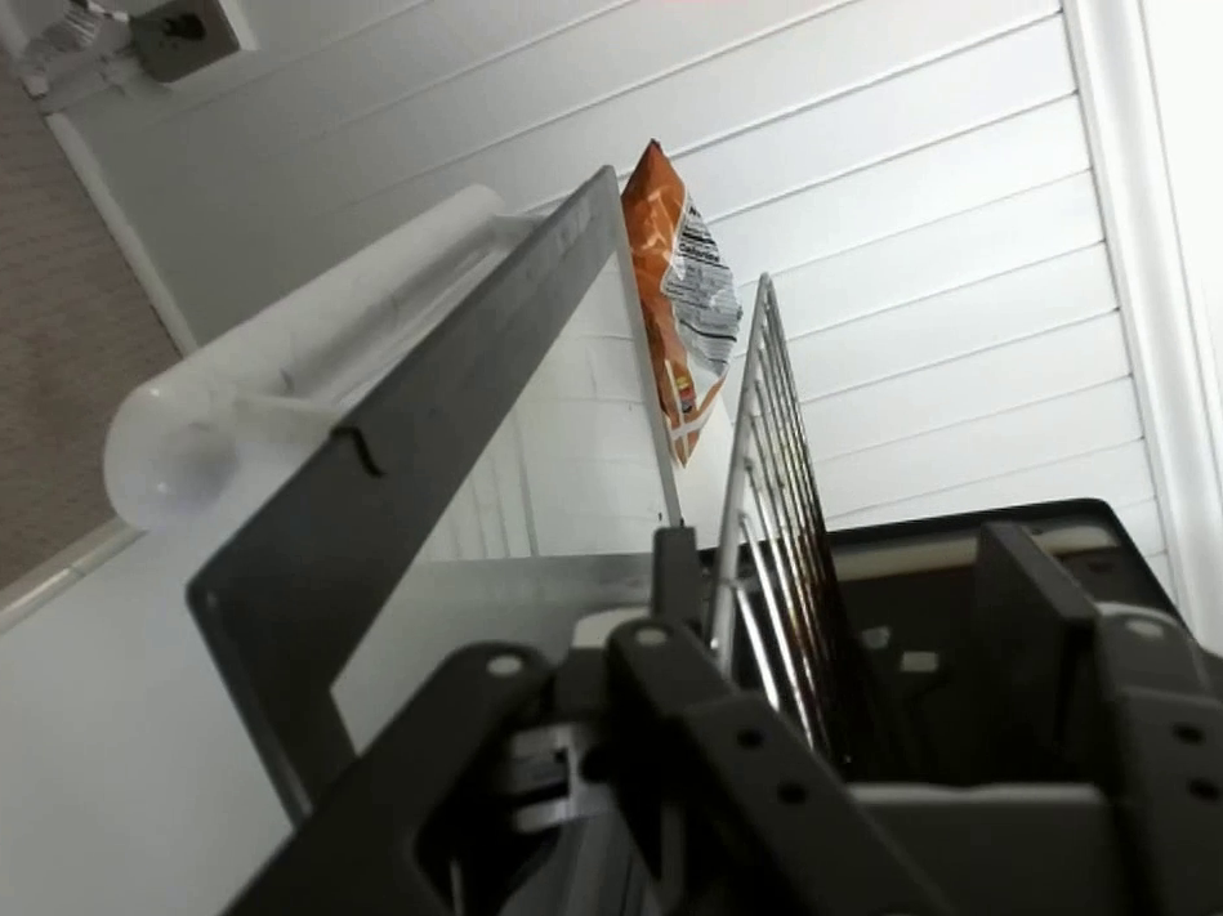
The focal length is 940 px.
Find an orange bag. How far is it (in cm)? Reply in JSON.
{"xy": [675, 296], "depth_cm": 49.5}
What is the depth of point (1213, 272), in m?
1.028
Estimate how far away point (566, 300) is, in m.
0.278
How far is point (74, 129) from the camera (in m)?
1.160
